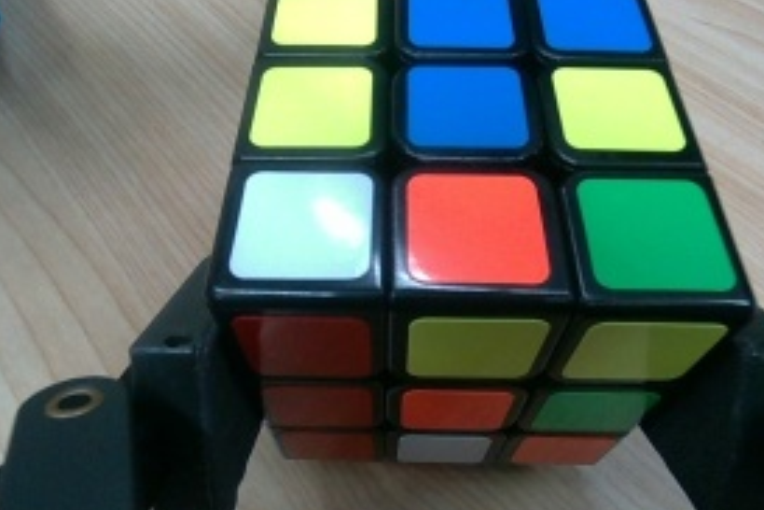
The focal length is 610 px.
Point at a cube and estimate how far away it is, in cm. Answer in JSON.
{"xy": [463, 163], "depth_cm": 6.3}
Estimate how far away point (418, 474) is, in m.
0.12
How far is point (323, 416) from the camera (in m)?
0.08
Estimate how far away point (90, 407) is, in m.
0.06
